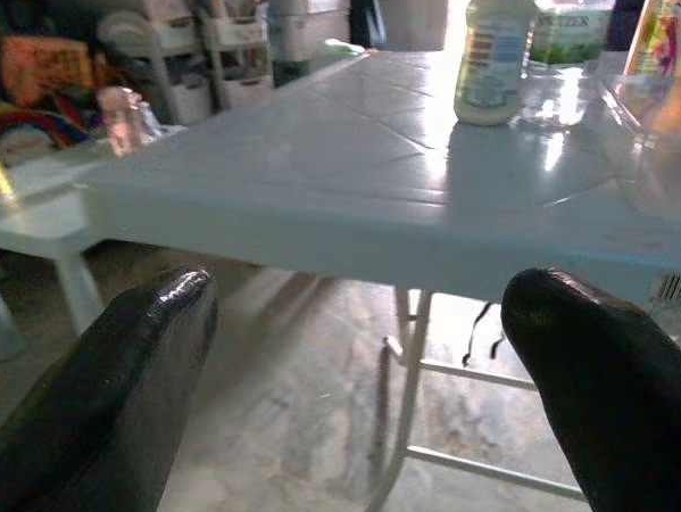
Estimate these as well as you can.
(1) Point x=449, y=487 closer than point x=576, y=128? (Y/N)
Solution: N
(2) How far away does point x=223, y=163 sit from the point where this was shot? Answer in a sentence.
Solution: The estimated depth of point x=223, y=163 from the camera is 33.4 cm.
(3) Please determine whether point x=183, y=200 is closer to the camera than point x=580, y=132. (Y/N)
Solution: Y
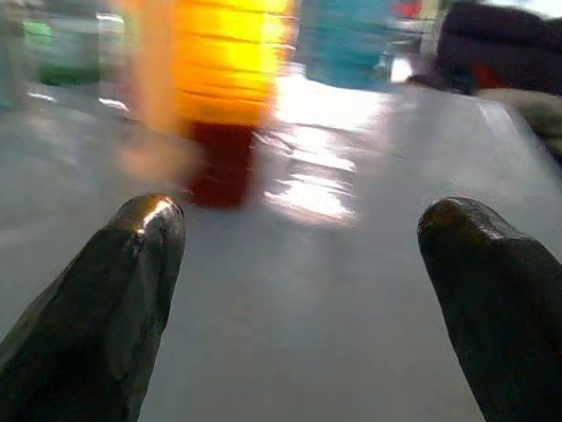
(4) Point x=339, y=218 closer than point x=248, y=256? (Y/N)
Solution: N
(5) How far away does point x=156, y=318 sit from the point where this was shot? Answer in a sentence.
Solution: The estimated depth of point x=156, y=318 from the camera is 8.0 cm.
(6) Please determine whether point x=295, y=196 is closer to the camera than point x=185, y=127. (Y/N)
Solution: N
